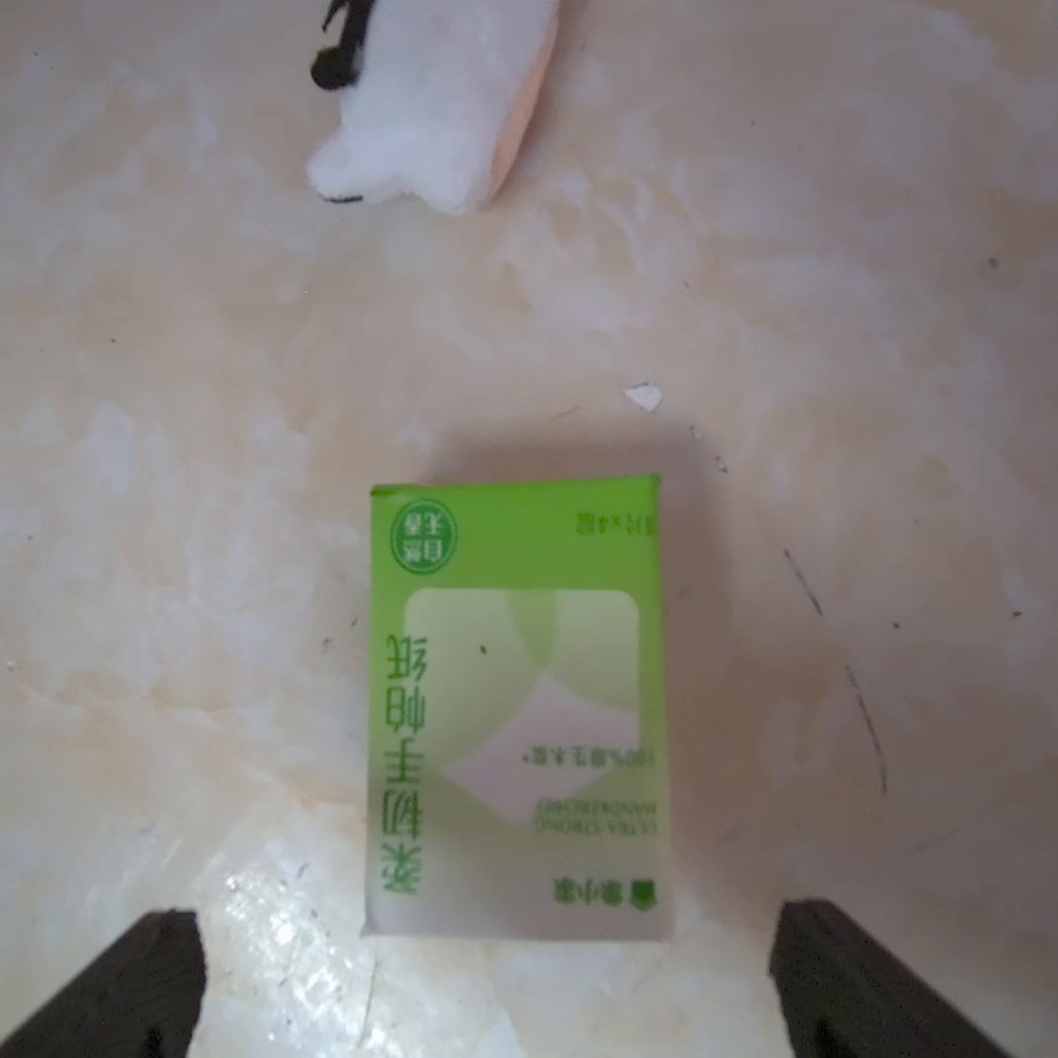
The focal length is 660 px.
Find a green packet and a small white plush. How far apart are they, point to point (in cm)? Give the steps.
Green packet: pixel (516, 594), depth ≈ 11.3 cm
Small white plush: pixel (437, 67), depth ≈ 12.7 cm
Difference across the image ≈ 9.5 cm
Depth difference = 12.7 − 11.3 = 1.4 cm
Distance = √(difference across the image² + depth difference²) = √(9.5² + 1.4²) = 9.6 cm
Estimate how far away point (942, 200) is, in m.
0.135
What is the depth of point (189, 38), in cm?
16.4
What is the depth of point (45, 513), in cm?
15.9
